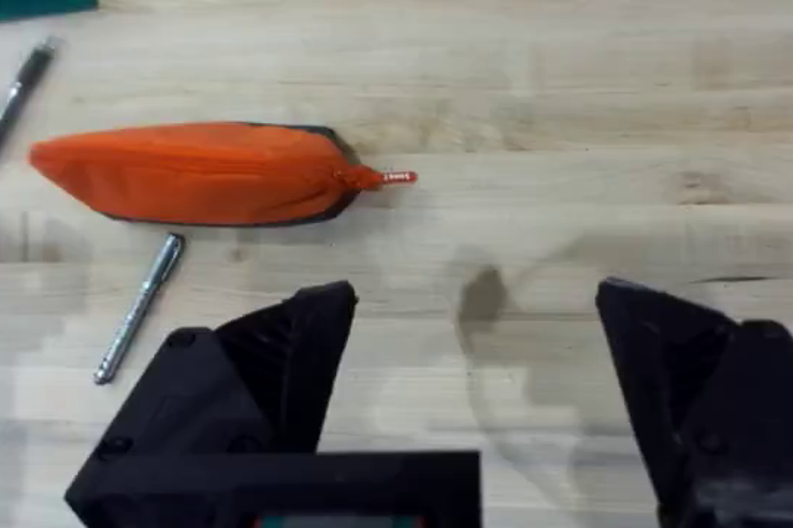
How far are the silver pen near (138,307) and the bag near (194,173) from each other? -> roughly 16 cm
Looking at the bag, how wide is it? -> roughly 8 cm
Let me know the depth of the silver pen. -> roughly 45 cm
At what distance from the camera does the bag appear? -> roughly 37 cm
